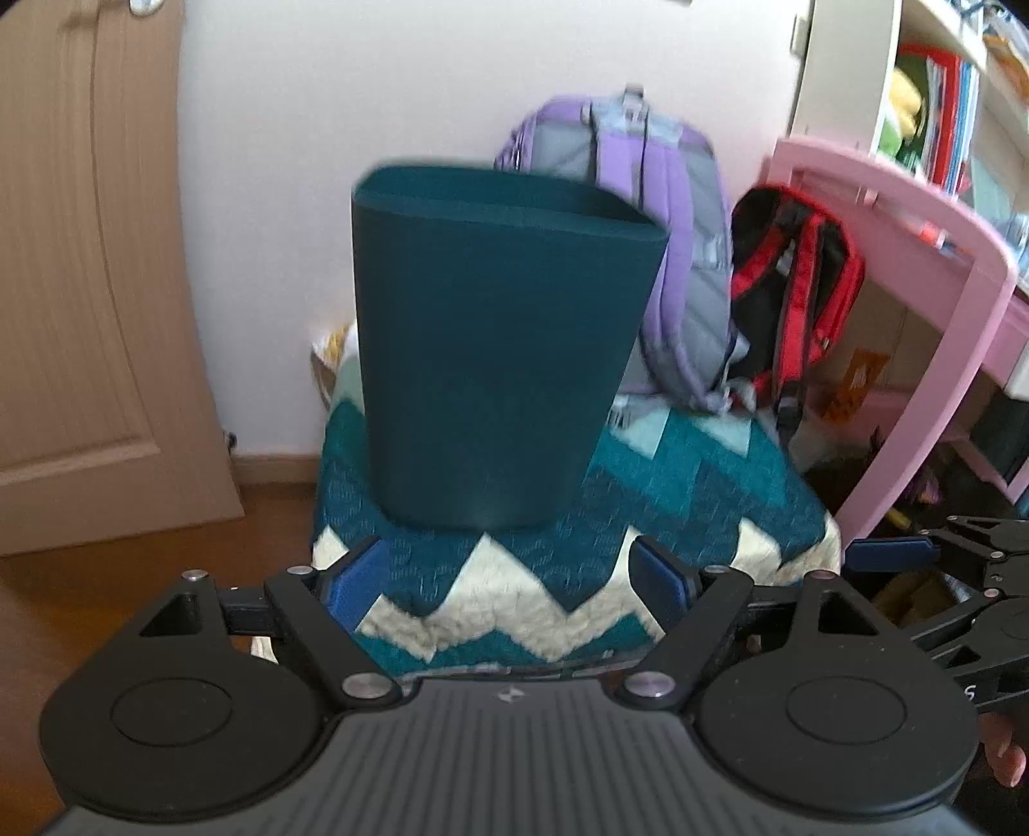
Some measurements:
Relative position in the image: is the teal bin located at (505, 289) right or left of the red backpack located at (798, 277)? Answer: Left.
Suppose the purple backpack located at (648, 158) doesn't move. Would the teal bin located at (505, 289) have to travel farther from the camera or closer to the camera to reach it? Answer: Farther.
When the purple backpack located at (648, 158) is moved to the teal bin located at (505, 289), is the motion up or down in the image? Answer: Down.
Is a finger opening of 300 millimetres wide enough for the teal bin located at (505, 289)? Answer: Yep.
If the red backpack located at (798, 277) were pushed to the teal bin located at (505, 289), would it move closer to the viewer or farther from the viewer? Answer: Closer.
